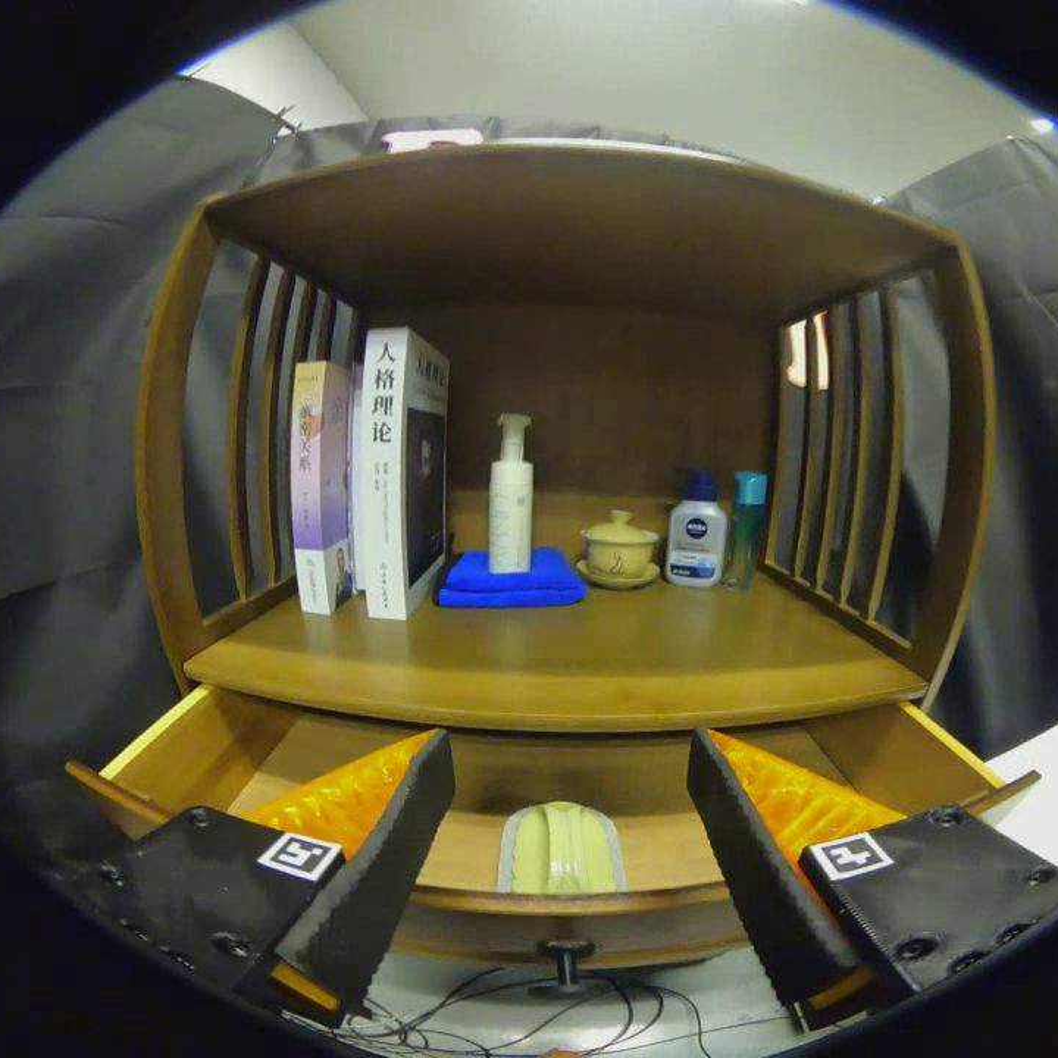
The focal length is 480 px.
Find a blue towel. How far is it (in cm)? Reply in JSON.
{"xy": [482, 589], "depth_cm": 42.4}
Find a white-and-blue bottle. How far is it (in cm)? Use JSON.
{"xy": [697, 519], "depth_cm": 49.6}
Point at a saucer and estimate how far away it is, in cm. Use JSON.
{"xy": [600, 578], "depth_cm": 48.6}
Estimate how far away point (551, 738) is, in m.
0.380
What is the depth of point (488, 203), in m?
0.260
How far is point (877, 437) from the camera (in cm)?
36.5
